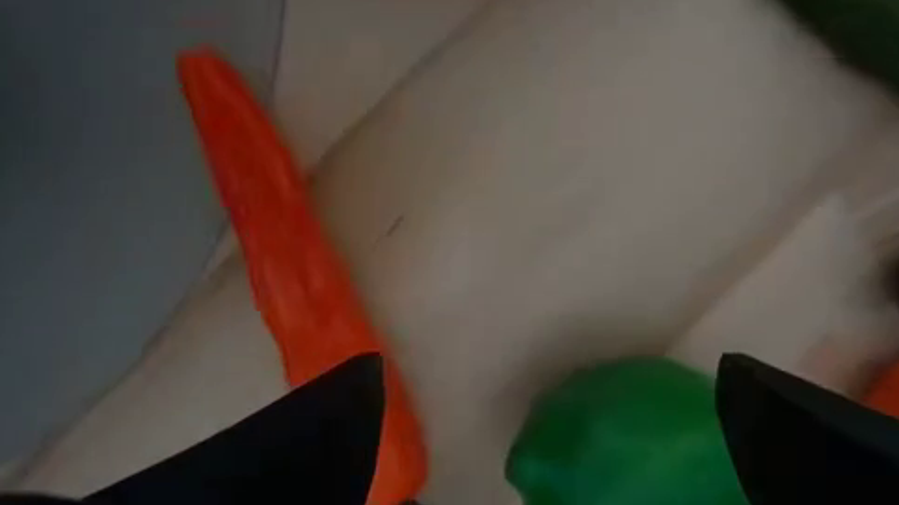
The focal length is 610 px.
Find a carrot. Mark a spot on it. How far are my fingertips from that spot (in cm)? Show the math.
Where the fingertips would meet: at (558, 384), depth ≈ 11.0 cm
Carrot: at (306, 299), depth ≈ 17.7 cm
Ahead = object depth - fingertip depth = 17.7 - 11.0 = 6.7 cm
Right of the fingertips ≈ -6.8 cm
Down from the fingertips ≈ -1.3 cm
Distance = √(ahead² + right² + down²) = √(6.7² + (-6.8)² + (-1.3)²) = 9.6 cm
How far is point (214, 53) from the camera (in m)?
0.176
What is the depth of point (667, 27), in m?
0.205
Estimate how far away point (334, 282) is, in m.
0.180
